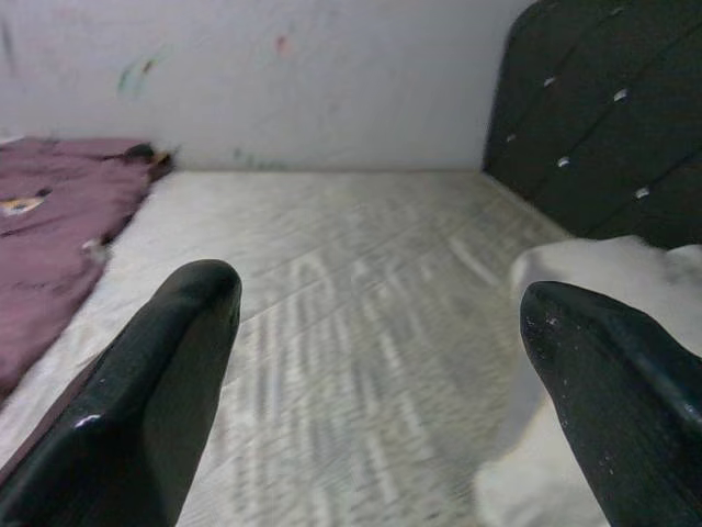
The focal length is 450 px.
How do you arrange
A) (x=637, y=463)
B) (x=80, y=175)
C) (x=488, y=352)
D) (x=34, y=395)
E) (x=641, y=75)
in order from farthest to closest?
(x=80, y=175), (x=641, y=75), (x=488, y=352), (x=34, y=395), (x=637, y=463)

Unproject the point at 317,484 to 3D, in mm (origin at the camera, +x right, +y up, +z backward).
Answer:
(-41, -248, -501)

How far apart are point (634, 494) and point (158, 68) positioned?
1476 millimetres

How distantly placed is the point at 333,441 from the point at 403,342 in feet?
0.747

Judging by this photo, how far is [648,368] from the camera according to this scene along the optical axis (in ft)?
0.218

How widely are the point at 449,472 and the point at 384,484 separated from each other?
8.0cm

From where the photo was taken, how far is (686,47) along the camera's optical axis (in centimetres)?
83.3

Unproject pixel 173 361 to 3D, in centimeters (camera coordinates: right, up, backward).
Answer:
(-2.7, -1.5, -6.7)

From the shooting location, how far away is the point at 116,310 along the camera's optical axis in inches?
29.93

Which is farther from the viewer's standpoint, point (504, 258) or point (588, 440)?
point (504, 258)

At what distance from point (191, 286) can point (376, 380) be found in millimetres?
594

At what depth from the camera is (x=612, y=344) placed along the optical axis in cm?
7.4

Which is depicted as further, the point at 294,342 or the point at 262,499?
the point at 294,342

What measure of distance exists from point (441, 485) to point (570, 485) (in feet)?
0.462

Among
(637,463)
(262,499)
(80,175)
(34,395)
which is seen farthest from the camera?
(80,175)

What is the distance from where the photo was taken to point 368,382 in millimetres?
645

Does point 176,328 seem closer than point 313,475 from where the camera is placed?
Yes

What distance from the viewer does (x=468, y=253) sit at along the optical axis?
103.1 cm

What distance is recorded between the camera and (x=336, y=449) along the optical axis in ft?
1.784

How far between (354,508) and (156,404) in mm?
484

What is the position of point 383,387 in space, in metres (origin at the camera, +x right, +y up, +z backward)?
(0.042, -0.176, -0.641)

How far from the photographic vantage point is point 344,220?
1.151 metres

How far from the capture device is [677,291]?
616 mm
